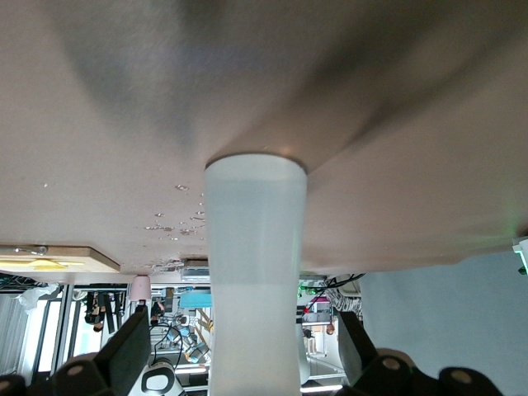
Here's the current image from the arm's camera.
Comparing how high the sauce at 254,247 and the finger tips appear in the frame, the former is higher.
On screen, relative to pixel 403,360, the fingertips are higher.
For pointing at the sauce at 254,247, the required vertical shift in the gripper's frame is up.
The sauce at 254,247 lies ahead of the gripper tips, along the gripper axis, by 2 cm.
